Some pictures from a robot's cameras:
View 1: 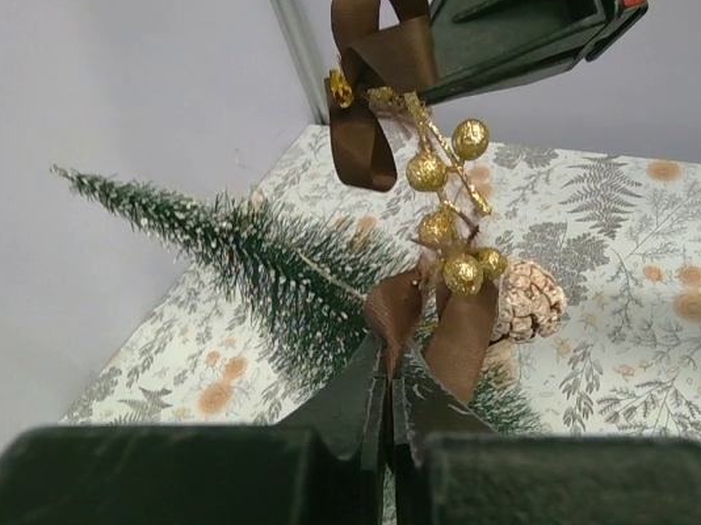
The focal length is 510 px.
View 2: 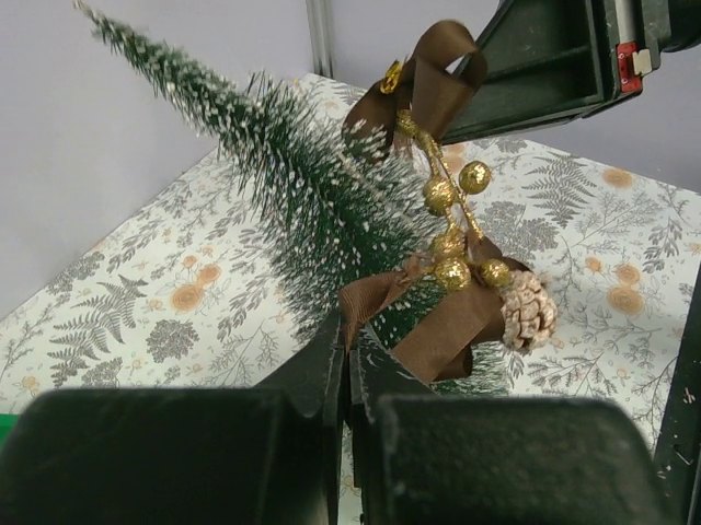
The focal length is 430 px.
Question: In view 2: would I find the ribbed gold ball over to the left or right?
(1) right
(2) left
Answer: 1

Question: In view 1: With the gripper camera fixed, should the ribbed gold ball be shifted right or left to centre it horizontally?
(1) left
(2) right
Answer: 1

